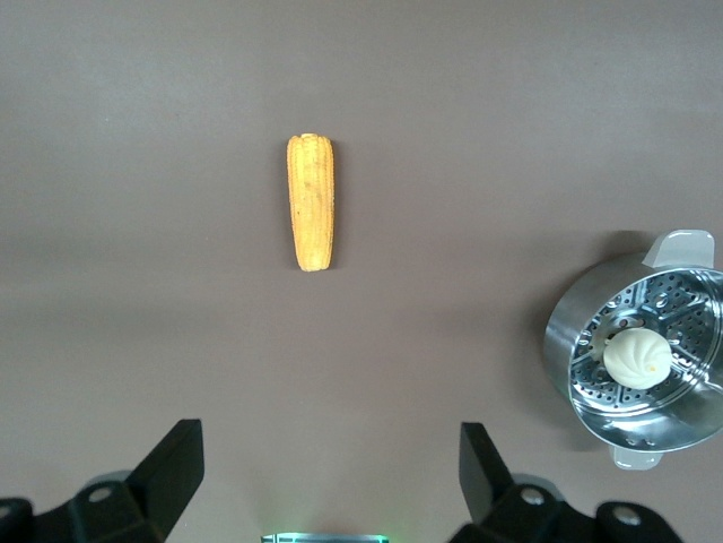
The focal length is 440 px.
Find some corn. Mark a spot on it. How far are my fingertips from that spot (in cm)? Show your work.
Where the fingertips would meet: at (335, 432), depth ≈ 16.4 cm
Corn: at (310, 157), depth ≈ 47.2 cm
Forward = object depth − fingertip depth = 47.2 − 16.4 = 30.8 cm
Right of the fingertips ≈ -4.8 cm
Down from the fingertips ≈ -18.4 cm
Total distance = √(forward² + right² + down²) = √(30.8² + (-4.8)² + (-18.4)²) = 36.2 cm
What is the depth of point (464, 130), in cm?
50.7
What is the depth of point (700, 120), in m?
0.506
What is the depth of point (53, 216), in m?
0.533
